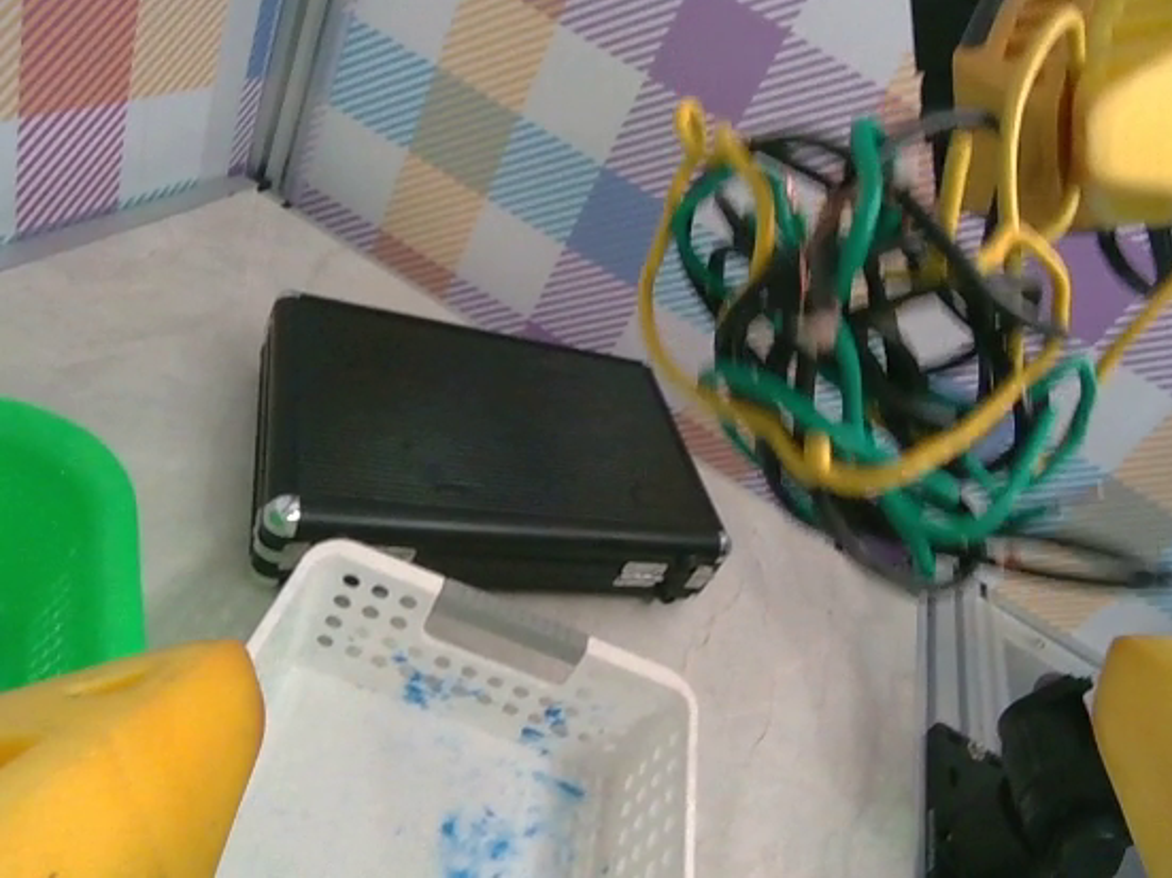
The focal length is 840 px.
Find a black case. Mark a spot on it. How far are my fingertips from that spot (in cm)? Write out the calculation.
Where the fingertips would meet: at (675, 686), depth ≈ 9.3 cm
Black case: at (513, 464), depth ≈ 53.4 cm
Forward = object depth - fingertip depth = 53.4 - 9.3 = 44.1 cm
Right of the fingertips ≈ -10.0 cm
Down from the fingertips ≈ 2.5 cm
Distance = sqrt(forward^2 + right^2 + down^2) = sqrt(44.1^2 + (-10.0)^2 + 2.5^2) = 45.3 cm
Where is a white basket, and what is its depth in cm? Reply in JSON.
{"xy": [456, 734], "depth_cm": 44.4}
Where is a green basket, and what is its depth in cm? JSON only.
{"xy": [69, 504], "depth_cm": 35.7}
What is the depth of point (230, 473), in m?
0.506
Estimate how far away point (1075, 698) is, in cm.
48.3
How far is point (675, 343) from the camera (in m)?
0.796
